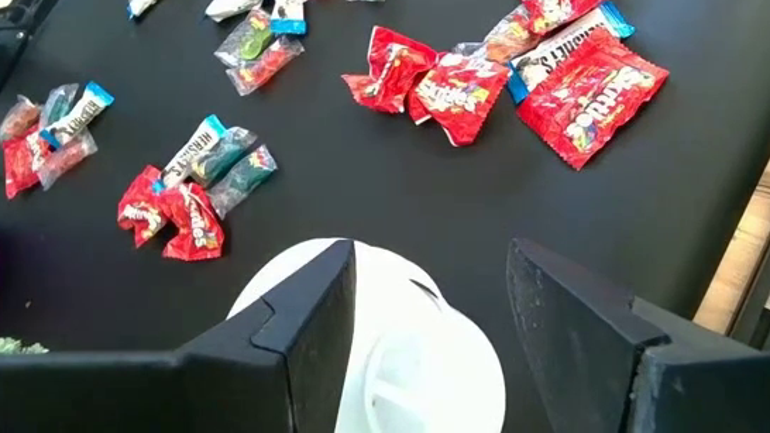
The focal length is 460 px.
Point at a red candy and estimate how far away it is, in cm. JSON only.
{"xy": [591, 95], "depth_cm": 30.9}
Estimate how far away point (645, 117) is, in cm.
29.8
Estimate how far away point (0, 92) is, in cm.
61.6
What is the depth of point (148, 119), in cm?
49.7
